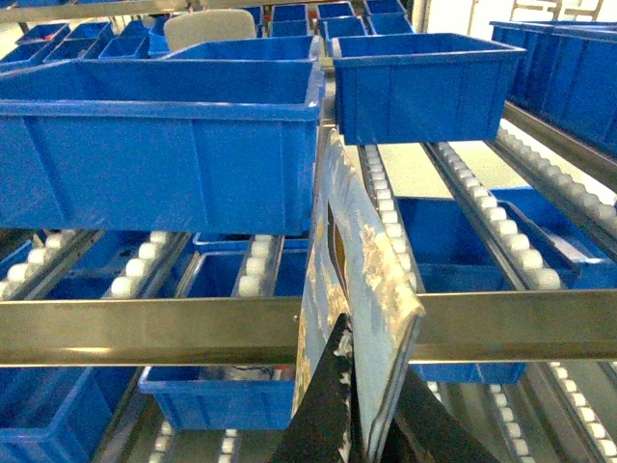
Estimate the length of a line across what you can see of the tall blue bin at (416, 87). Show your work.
True span ≈ 33.5 cm
Endpoints: (337, 90), (509, 84)
Span in the image = sqrt((509 - 337)^2 + (90 - 84)^2) = 172 px
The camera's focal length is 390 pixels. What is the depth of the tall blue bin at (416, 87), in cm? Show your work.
Distance from the camera = focal length * true span / span in the image = 390 * 33.5 / 172 = 76.0 cm
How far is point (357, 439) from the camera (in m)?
0.068
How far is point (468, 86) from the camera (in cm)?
74.4
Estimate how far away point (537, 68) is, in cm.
85.2
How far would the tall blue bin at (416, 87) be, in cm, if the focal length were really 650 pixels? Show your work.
Distance from the camera = focal length * true span / span in the image = 650 * 33.5 / 172 = 126.6 cm
